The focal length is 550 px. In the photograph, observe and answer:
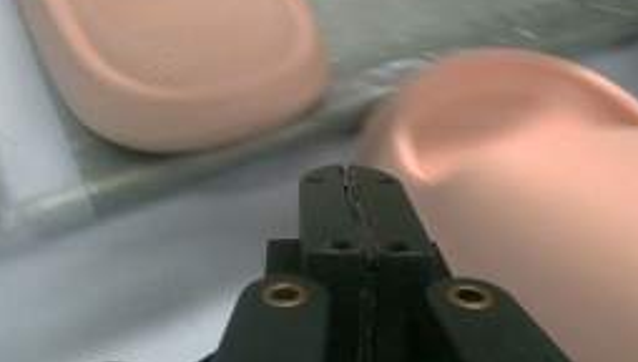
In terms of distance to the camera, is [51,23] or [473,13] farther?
[473,13]

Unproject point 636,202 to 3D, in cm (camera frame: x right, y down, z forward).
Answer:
(6.2, 0.4, 10.7)

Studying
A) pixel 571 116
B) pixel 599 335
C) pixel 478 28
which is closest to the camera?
pixel 599 335

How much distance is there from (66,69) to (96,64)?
0.047 feet

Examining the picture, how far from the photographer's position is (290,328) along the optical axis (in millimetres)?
69

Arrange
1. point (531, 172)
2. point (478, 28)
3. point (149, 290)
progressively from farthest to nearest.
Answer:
point (478, 28)
point (149, 290)
point (531, 172)

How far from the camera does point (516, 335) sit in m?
0.067

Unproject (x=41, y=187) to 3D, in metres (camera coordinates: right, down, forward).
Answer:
(-0.085, 0.002, 0.165)

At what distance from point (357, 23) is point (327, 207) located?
0.157 metres

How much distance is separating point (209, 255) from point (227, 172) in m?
0.032

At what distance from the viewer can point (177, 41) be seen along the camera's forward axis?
164 mm

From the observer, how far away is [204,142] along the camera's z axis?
0.529 ft

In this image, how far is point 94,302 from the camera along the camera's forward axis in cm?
14.6

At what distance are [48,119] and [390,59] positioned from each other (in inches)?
5.09

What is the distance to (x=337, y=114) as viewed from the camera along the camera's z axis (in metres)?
0.193

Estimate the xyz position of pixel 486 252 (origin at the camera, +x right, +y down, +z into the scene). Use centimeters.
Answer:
(3.7, 1.6, 12.1)

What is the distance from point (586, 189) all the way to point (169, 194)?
11.8 cm

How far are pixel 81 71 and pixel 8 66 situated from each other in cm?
5.9

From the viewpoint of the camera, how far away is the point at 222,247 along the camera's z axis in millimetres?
162

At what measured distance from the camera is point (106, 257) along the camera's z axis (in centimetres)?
15.6

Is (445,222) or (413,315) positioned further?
(445,222)

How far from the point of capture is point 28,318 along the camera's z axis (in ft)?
0.464

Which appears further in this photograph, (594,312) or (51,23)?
(51,23)
